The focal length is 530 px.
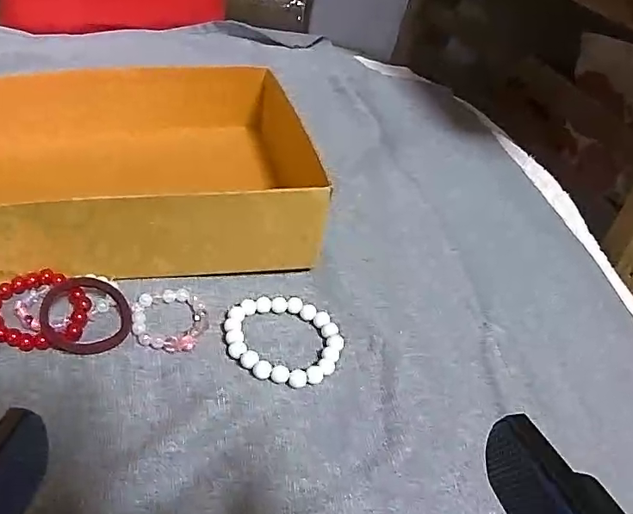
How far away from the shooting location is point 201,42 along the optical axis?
0.685 m

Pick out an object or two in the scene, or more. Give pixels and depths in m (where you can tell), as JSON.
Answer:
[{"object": "empty orange box", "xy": [47, 238], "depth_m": 0.270}, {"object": "pink clear bracelet", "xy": [170, 320]}, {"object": "white bead bracelet", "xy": [282, 342]}]

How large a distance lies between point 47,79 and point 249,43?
37.9 centimetres

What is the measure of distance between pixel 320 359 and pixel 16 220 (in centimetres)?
18.6

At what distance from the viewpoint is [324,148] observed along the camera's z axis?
46.4cm

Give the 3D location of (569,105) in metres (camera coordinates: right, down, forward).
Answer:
(0.412, -0.241, 0.759)

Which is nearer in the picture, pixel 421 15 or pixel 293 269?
pixel 293 269

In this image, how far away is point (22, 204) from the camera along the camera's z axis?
25.3 centimetres

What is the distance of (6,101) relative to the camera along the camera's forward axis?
389mm

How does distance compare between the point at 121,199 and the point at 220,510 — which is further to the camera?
the point at 121,199

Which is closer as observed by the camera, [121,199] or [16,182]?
[121,199]

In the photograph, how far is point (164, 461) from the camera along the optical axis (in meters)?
0.222

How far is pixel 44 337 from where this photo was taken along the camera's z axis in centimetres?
25.8

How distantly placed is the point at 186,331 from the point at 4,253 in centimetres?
11.8

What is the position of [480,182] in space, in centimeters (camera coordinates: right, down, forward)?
(15.4, -6.8, 47.5)

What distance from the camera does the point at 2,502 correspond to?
2.91 inches

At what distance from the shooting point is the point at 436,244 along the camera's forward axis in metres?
0.385

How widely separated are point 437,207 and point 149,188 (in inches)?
9.03
